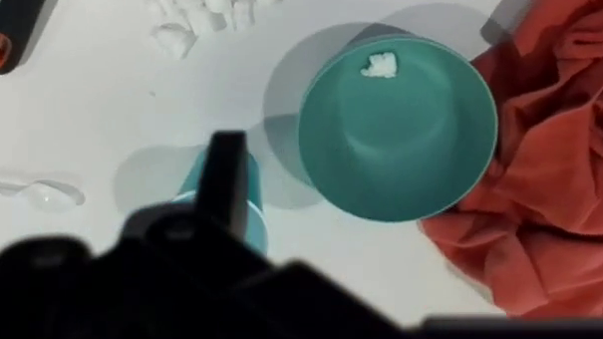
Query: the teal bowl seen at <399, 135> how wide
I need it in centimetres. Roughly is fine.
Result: Around 17 cm.
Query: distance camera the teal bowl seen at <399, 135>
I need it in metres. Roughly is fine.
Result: Around 0.69 m.
